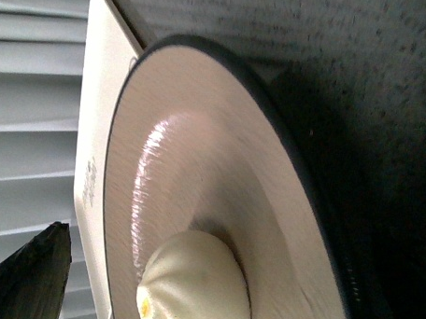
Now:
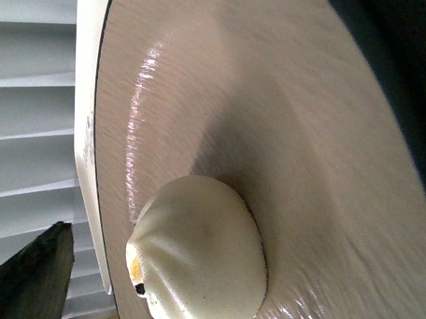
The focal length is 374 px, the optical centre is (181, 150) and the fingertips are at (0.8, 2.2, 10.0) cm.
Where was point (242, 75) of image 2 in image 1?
[231, 157]
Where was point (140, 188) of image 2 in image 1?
[144, 237]
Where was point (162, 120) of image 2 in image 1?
[165, 180]
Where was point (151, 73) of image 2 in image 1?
[157, 142]
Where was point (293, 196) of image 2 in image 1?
[268, 252]
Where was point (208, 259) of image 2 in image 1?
[205, 300]
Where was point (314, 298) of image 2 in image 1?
out of view
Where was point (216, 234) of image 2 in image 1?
[211, 280]
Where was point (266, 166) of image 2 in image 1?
[249, 226]
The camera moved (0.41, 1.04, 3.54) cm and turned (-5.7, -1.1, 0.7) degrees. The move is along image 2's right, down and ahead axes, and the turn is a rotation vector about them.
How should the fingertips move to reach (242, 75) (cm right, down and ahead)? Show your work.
Same point in image 1: (231, 157)
Lens distortion: small
Without the rotation = (231, 157) rotated by (5.7, 1.1, -0.7) degrees = (238, 119)
Parallax in y = 119 − 75 = 44 px
Pixels from centre = 119 − 150 = -31 px
Depth = (focal length × move down − pixels from centre × move ahead) / parallax = (374 × 1.04 − (-31) × 3.54) / 44 = (388.96 − (-109.74)) / 44 = 498.7 / 44 = 11.3 cm
Right of the camera = (x − centre x) × depth / focal length = (242 − 181) × 11.3 / 374 = 1.8 cm
Down from the camera = (y − centre y) × depth / focal length = (75 − 150) × 11.3 / 374 = -2.3 cm
From the fingertips = (right, down, depth) − fingertips = (1.8, -2.3, 11.3) − (0.8, 2.2, 10.0) = (1.0, -4.5, 1.3) cm
Between the fingers? no
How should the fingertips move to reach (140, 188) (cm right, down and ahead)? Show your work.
Same point in image 1: (144, 237)
Lens distortion: small, but the point shifts too little to triangulate reliably
Estimated depth ≈ 21.4 cm
Right of the camera = (x − centre x) × depth / focal length = (140 − 181) × 21.4 / 374 = -2.3 cm
Down from the camera = (y − centre y) × depth / focal length = (188 − 150) × 21.4 / 374 = 2.2 cm
From the fingertips = (right, down, depth) − fingertips = (-2.3, 2.2, 21.4) − (0.8, 2.2, 10.0) = (-3.1, 0.0, 11.4) cm
Between the fingers? no
